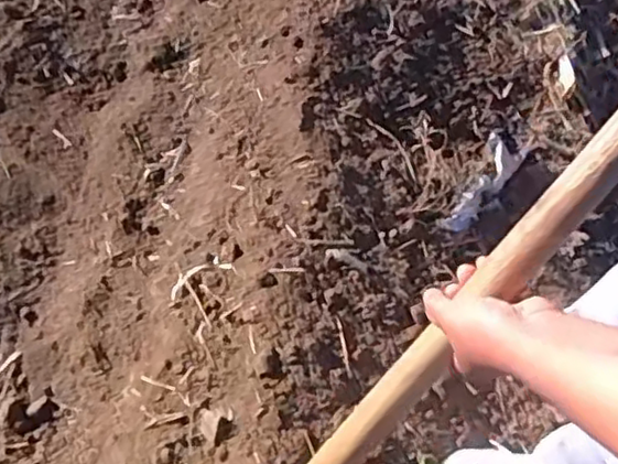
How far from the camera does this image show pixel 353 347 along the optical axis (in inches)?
49.18

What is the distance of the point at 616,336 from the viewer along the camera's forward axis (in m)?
0.48

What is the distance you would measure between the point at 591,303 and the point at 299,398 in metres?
0.48

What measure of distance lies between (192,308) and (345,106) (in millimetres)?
530

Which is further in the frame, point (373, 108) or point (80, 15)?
point (80, 15)

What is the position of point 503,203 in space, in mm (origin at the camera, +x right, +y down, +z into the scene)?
(421, -62, 1532)

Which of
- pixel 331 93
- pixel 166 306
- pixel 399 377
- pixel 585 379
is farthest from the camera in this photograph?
pixel 331 93

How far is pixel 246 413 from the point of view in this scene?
1.19 metres

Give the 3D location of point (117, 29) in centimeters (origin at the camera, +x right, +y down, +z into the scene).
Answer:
(-51.4, -54.4, 190.6)

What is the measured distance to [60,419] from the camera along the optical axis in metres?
1.42

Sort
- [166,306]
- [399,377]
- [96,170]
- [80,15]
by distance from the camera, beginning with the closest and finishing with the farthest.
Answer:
[399,377], [166,306], [96,170], [80,15]

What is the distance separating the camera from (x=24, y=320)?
1544mm

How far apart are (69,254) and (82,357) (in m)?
0.28

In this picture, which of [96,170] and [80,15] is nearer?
[96,170]

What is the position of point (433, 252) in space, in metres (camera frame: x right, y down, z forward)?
(0.247, 0.041, 1.414)

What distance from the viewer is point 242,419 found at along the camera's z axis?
1.18 meters

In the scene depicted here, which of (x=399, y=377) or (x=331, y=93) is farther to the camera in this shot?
(x=331, y=93)

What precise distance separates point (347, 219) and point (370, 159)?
16.1 cm

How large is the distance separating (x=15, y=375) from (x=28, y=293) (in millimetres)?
190

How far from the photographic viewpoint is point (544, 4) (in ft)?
6.14

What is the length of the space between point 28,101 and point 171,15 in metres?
0.43

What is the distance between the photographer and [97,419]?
4.462 ft

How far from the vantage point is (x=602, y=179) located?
1.724ft
